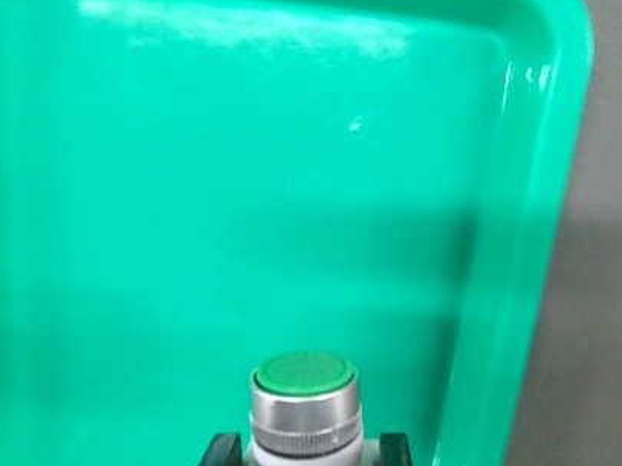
Input: Report the depth value at the green button seen at [303, 423]. A rough figure will do. Answer in a sentence.
Output: The green button seen at [303, 423] lies at roughly 136 mm from the camera.
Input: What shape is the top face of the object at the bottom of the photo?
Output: It is round.
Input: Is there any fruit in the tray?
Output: No, there isn't.
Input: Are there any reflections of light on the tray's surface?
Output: Yes, there are bright glossy reflections, mainly near the top and along the right side.
Input: The spot at [503, 153] and the spot at [202, 411]: which one is nearer to the camera? Answer in a sentence.
Output: Between the spot at [202, 411] and the spot at [503, 153], the nearer to the camera turns out to be the spot at [503, 153].
Input: quick q: the spot at [289, 81] farther from cam than the spot at [127, 393]?
Output: No
